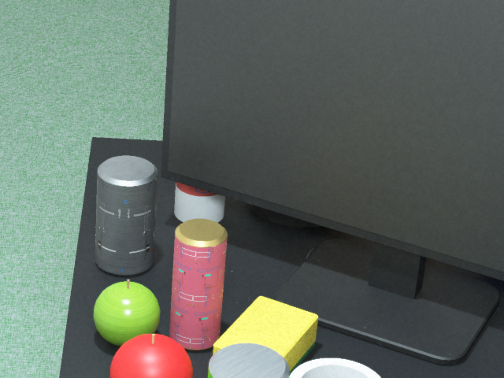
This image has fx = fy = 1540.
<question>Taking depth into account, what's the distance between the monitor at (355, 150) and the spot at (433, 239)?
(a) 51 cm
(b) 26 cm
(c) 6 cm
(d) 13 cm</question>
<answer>d</answer>
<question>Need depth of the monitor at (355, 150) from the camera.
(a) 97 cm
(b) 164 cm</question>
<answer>b</answer>
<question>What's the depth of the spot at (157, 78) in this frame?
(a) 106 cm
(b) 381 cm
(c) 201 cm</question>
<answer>b</answer>
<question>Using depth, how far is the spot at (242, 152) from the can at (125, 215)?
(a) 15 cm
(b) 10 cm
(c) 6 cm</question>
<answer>a</answer>
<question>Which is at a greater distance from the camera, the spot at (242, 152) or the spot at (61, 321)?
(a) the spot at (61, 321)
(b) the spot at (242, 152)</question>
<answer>a</answer>
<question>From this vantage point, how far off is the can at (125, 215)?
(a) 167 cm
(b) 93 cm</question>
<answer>a</answer>
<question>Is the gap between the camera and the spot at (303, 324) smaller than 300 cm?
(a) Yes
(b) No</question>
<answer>a</answer>
